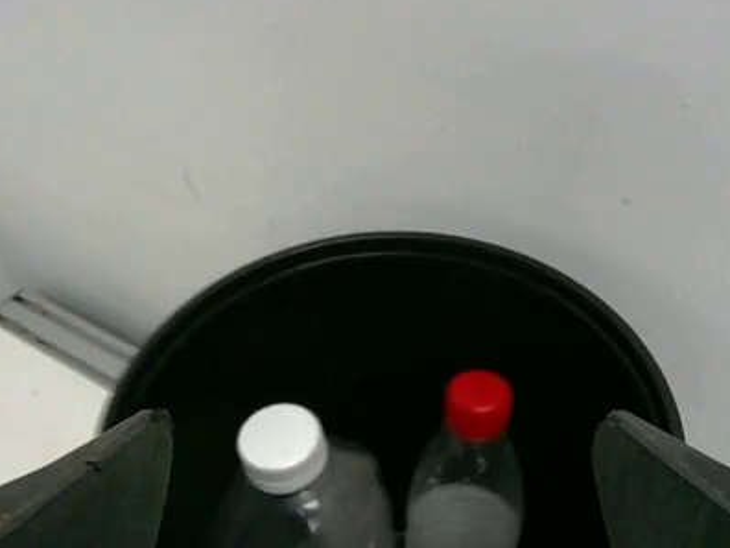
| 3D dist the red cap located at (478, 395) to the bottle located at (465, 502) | 52 mm |
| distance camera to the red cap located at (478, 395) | 287 mm |
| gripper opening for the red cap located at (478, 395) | 25 mm |
